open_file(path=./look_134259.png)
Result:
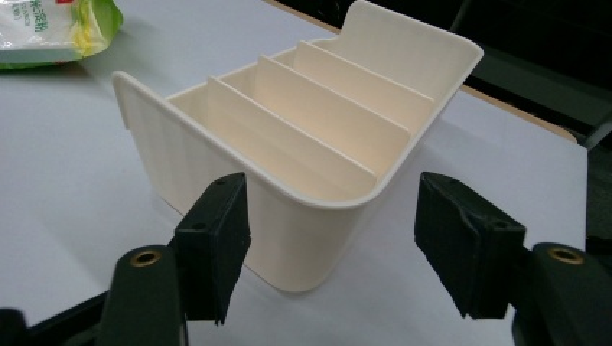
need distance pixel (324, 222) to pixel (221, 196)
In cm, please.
4.0 centimetres
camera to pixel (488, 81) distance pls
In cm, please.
156.2 centimetres
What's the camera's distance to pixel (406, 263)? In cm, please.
20.4 centimetres
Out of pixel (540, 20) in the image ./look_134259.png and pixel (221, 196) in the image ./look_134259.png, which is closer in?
Pixel (221, 196) in the image ./look_134259.png
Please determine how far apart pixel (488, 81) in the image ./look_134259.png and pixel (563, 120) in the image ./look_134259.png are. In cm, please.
49.3 centimetres
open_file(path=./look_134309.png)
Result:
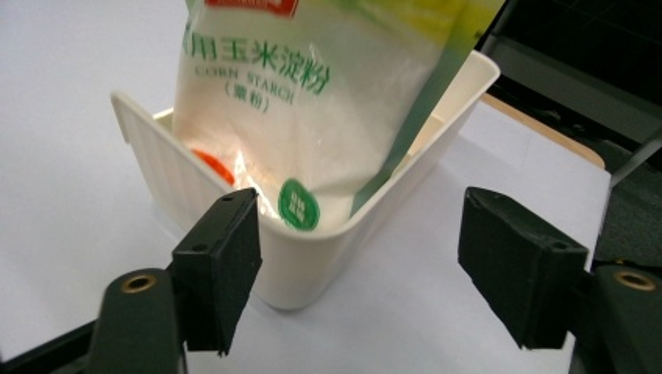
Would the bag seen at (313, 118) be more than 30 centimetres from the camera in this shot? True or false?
False
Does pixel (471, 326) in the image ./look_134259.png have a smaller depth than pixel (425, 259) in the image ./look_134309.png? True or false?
True
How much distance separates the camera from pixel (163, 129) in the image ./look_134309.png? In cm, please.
13.5 centimetres
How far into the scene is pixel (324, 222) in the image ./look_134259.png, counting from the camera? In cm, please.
10.7 centimetres
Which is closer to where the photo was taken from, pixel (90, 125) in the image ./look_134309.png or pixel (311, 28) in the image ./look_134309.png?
Pixel (311, 28) in the image ./look_134309.png
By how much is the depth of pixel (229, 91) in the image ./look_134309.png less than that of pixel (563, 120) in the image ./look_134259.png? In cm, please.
149.9 centimetres
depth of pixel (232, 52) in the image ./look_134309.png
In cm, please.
13.5 centimetres
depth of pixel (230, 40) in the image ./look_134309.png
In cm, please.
13.0 centimetres
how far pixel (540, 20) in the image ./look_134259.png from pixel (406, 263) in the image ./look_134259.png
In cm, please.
164.7 centimetres
